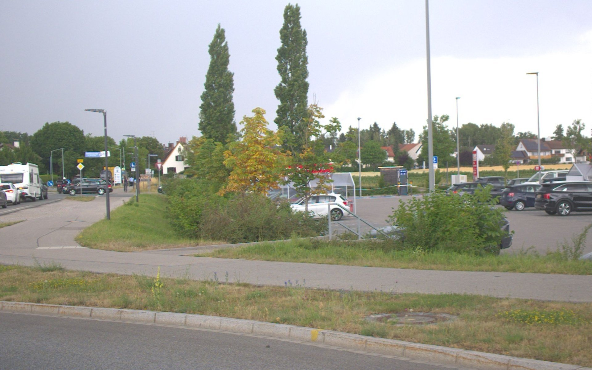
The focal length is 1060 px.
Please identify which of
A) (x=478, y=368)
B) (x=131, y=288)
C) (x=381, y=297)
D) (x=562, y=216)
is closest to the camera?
(x=478, y=368)

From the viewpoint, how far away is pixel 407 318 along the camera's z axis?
1139cm

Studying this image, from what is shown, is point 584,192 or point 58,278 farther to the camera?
point 584,192

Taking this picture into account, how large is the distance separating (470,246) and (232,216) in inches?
315

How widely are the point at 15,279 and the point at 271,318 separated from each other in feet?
22.8

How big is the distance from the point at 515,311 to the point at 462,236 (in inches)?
370

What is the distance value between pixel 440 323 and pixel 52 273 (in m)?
8.54

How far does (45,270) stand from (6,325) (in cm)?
614

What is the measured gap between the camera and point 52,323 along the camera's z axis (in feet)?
39.8

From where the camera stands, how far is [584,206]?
2028 inches

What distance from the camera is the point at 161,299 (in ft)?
41.4

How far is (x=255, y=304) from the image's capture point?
1257 centimetres

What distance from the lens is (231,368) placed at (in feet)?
28.7

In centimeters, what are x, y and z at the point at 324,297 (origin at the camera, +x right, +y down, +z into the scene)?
(38, 142, 1302)

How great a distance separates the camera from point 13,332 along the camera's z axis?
37.5 feet

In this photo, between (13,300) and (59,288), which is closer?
(13,300)

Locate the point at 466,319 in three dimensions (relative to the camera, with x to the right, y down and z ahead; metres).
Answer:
(1.78, 1.42, 10.91)

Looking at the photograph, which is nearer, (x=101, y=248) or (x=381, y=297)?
(x=381, y=297)

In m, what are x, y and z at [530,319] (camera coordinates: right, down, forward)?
(2.35, 1.37, 10.51)

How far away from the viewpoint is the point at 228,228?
26.8m

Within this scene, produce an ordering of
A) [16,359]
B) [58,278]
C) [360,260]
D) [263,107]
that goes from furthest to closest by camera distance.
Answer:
[263,107] > [360,260] > [58,278] > [16,359]

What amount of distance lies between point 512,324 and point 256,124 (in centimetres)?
3266

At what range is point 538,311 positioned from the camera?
1117cm
